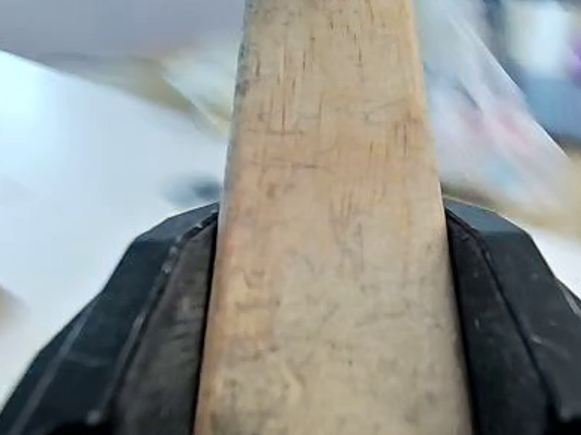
the spot at pixel (358,24) z distance from camera (inches): 3.9
camera range to the spot at pixel (340,422) (inches): 2.5
the spot at pixel (382,24) z distance from camera (inches): 3.9
farther object (the spot at pixel (257,108) | the spot at pixel (322,395)): spot at pixel (257,108)
the spot at pixel (394,171) distance from lens (inches): 3.3
point-to-point distance the spot at pixel (382,24)–the spot at pixel (340,422) (inches): 3.2
the spot at pixel (472,296) distance to camera (inches): 2.6
